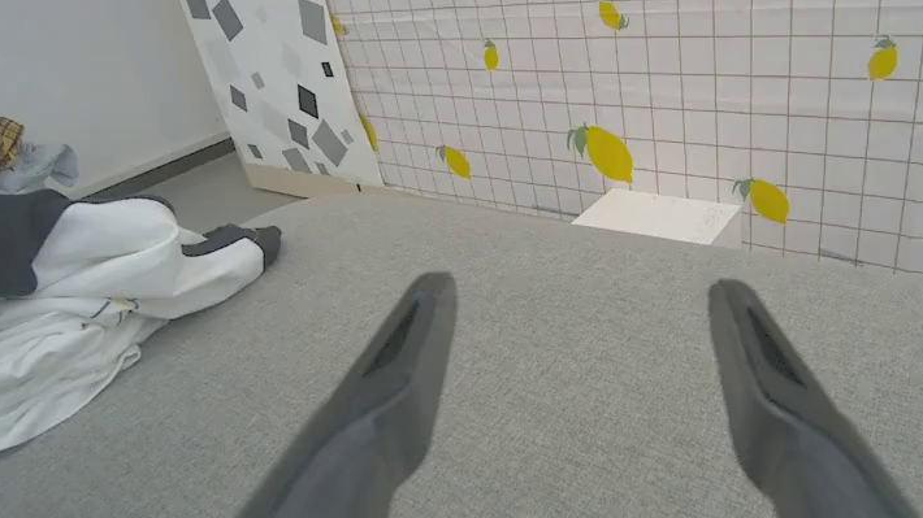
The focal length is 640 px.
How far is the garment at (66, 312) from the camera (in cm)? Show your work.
Real size ≈ 7.3 cm
Edges: (32, 266), (114, 375)
Apparent size = √((114 − 32)² + (375 − 266)²) = 136 px
Depth = focal length × real size / apparent size = 640 × 7.3 / 136 = 34.4 cm
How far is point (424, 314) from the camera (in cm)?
9.2
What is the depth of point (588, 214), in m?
0.98
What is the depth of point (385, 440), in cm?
7.5
